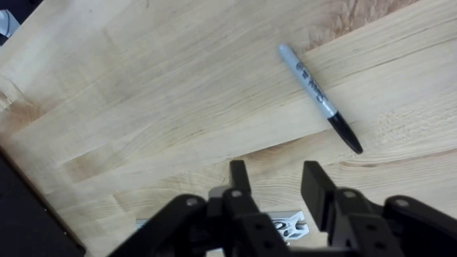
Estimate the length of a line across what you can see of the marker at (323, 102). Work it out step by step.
Actual size ≈ 14.0 cm
Endpoints: (279, 44), (361, 152)
Apparent size = √((361 − 279)² + (152 − 44)²) = 136 px
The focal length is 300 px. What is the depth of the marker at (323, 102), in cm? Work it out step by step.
Distance = focal length × actual size ÷ apparent size = 300 × 14.0 ÷ 136 = 30.9 cm
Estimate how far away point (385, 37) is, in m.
0.265
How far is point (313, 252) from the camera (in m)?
0.095
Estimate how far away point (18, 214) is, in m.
0.586
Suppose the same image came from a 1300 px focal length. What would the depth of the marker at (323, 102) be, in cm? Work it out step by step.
Distance = focal length × actual size ÷ apparent size = 1300 × 14.0 ÷ 136 = 133.8 cm
